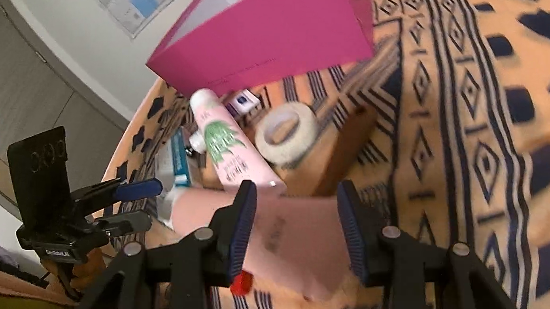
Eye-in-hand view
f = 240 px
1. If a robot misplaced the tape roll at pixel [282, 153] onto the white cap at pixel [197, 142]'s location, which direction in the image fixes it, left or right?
Right.
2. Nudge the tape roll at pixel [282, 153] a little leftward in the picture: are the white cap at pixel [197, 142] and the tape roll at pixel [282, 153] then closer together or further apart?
Closer together.
